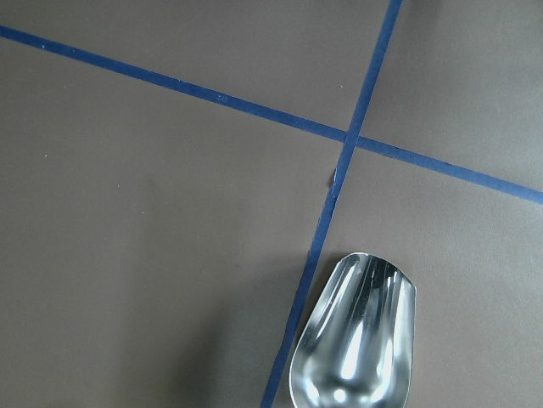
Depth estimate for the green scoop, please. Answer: I don't see a green scoop.
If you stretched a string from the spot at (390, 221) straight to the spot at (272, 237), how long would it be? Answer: Approximately 10.6 centimeters
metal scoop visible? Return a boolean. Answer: True
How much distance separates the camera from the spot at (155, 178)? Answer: Approximately 35.1 centimeters
